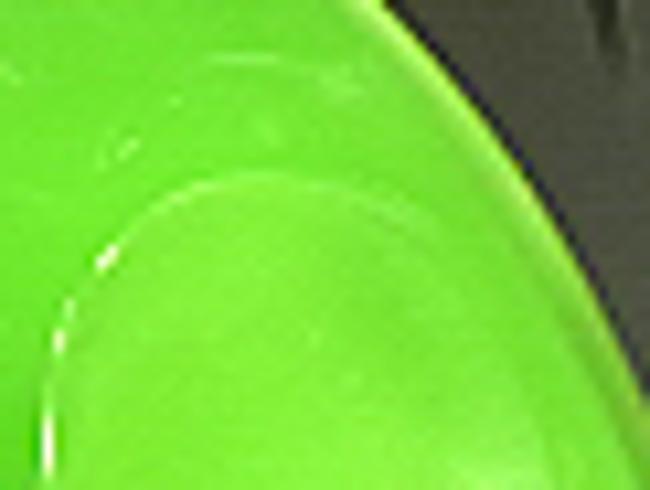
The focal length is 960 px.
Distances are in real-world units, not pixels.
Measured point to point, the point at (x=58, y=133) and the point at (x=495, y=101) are 36.4 centimetres apart.
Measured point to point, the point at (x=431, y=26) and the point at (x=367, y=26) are 42.8 centimetres apart.
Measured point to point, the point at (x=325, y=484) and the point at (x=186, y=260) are 4.6 centimetres apart.
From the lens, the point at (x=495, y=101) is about 51.0 centimetres away.
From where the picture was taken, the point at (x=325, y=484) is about 16.4 centimetres away.
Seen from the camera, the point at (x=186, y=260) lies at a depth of 17.6 centimetres.
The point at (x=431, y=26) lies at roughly 54.1 centimetres from the camera.
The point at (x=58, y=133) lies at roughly 17.7 centimetres from the camera.
